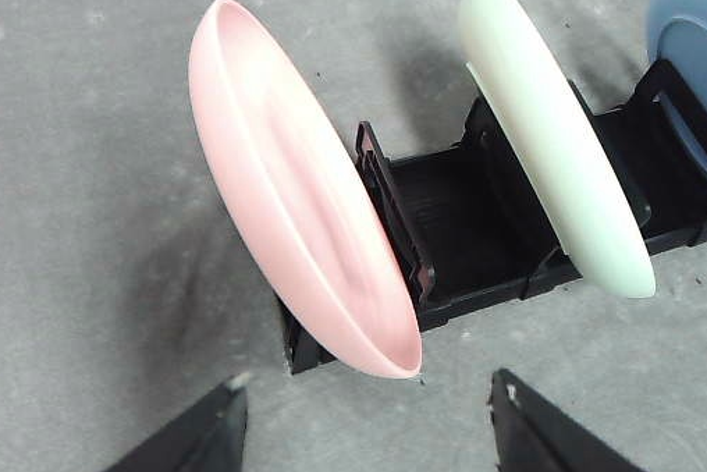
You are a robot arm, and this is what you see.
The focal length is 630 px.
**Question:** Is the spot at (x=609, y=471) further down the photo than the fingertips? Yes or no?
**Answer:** Yes.

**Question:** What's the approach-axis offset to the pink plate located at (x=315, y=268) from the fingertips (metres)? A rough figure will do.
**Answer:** The pink plate located at (x=315, y=268) is 0.10 m ahead.

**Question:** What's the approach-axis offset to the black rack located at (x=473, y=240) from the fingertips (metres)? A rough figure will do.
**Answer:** The black rack located at (x=473, y=240) is 0.29 m ahead.

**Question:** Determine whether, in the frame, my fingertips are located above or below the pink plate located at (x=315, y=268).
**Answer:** The fingertips appear below the pink plate located at (x=315, y=268) in the frame.

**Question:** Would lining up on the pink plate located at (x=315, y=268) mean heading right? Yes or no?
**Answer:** No

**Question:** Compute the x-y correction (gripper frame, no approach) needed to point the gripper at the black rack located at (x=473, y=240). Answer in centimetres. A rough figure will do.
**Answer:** The in-plane displacement from the gripper axis to the black rack located at (x=473, y=240) amounts to 7 cm to the right and 8 cm down.

